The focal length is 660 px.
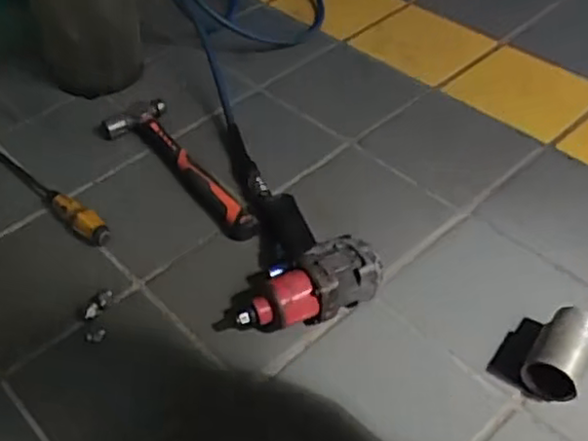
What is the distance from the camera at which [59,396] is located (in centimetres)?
72.9

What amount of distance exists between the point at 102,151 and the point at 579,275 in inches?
27.21

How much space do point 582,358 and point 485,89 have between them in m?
0.536

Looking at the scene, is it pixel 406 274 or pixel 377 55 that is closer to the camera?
pixel 406 274

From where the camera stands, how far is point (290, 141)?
1.022 metres

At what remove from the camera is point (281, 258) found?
854 mm

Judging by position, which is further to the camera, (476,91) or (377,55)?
(377,55)

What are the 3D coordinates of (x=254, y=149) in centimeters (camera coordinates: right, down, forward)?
(-6.2, -10.9, 100.9)

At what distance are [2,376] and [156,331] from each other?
0.190 metres

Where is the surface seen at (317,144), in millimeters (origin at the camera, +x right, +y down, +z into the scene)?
(34, -117, 1026)

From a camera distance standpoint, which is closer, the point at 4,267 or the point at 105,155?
the point at 4,267

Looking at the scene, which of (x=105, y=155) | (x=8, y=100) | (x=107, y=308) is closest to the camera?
(x=107, y=308)

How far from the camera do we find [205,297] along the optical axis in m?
0.828

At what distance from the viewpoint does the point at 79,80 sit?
44.60 inches

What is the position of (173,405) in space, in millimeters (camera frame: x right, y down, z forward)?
(-136, 208, 724)

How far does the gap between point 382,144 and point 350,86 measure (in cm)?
18.2

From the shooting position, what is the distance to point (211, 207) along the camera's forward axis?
0.918 meters

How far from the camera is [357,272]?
0.796 metres

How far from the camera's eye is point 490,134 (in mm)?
1089

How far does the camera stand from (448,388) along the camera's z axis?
77.0 cm

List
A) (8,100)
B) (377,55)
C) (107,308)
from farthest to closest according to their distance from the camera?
(377,55) → (8,100) → (107,308)

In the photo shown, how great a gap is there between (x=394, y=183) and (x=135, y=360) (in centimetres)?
47.0

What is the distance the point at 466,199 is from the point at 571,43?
0.560 m
